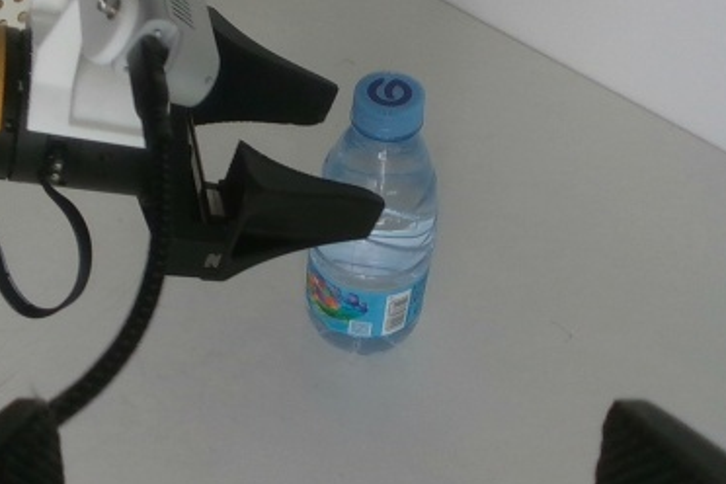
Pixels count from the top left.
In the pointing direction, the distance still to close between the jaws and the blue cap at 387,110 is 26.5cm.
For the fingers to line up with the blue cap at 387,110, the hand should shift 3.5cm right.
